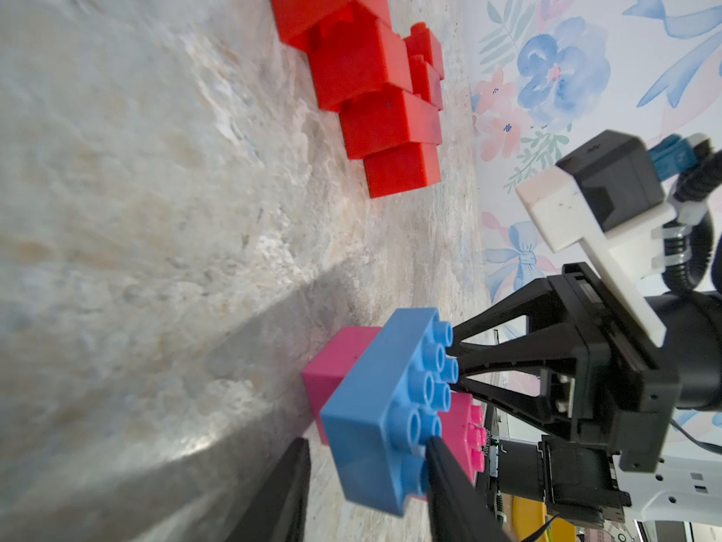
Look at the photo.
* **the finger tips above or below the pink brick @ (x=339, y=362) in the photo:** below
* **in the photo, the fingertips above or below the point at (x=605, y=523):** above
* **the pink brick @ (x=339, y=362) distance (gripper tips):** 2.7 cm
